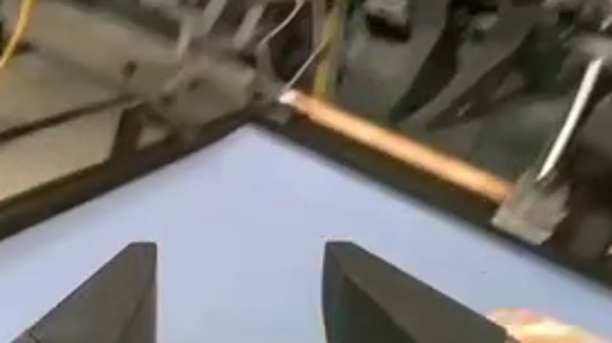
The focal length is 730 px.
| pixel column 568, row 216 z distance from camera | 31 inches |
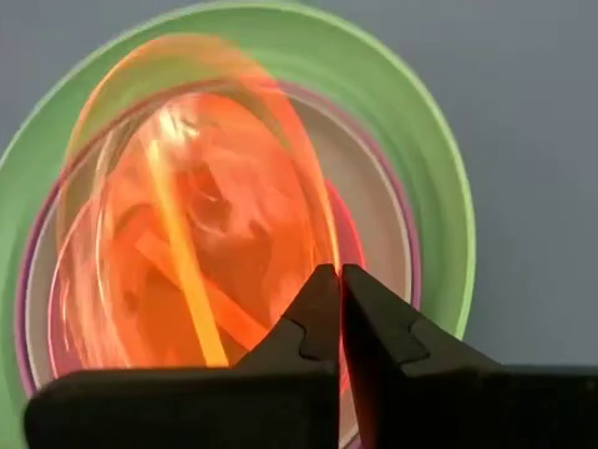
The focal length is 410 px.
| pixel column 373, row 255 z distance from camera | 7 inches |
